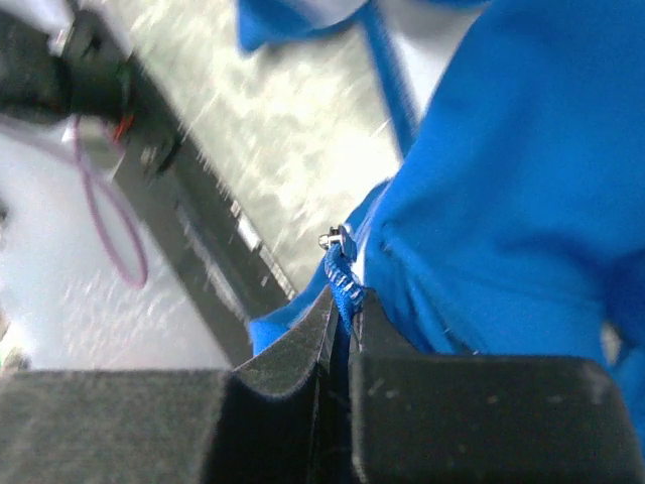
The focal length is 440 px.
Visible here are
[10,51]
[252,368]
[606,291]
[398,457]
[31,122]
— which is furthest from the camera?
[31,122]

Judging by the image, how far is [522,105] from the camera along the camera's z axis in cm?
20.1

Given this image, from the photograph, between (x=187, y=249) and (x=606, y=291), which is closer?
(x=606, y=291)

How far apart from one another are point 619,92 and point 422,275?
0.473 ft

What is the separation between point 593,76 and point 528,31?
0.037m

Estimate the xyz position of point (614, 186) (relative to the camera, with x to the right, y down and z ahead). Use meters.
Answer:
(0.144, -0.028, 0.201)

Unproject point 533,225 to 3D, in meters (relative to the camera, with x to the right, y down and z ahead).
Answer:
(0.106, -0.008, 0.210)

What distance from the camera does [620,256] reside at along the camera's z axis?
21.1 cm

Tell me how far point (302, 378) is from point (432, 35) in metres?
0.296

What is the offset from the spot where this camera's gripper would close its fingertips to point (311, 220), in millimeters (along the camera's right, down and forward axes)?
(-19, -37, 234)

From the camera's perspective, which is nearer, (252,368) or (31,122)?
(252,368)

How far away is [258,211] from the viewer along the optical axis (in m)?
0.415

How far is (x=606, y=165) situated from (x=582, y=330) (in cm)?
8.6

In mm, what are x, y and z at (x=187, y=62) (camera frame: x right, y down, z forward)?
(-129, -174, 437)

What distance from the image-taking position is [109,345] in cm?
58.2

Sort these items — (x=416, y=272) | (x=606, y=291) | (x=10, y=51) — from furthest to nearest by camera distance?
(x=10, y=51) > (x=606, y=291) > (x=416, y=272)

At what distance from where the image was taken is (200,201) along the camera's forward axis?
45.4 centimetres

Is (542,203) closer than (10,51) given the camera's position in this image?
Yes

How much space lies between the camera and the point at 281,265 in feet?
1.341

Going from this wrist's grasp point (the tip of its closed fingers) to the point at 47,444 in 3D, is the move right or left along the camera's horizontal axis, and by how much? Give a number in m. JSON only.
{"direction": "left", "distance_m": 0.030}

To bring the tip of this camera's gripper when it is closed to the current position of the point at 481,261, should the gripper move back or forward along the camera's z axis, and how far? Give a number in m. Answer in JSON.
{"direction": "forward", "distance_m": 0.057}

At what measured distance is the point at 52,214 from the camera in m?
0.608

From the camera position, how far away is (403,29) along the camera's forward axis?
0.311 meters

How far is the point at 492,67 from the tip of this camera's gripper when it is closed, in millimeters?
133

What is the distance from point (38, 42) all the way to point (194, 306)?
0.272 metres

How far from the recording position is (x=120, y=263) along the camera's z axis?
0.541 m

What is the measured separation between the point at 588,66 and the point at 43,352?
0.762m
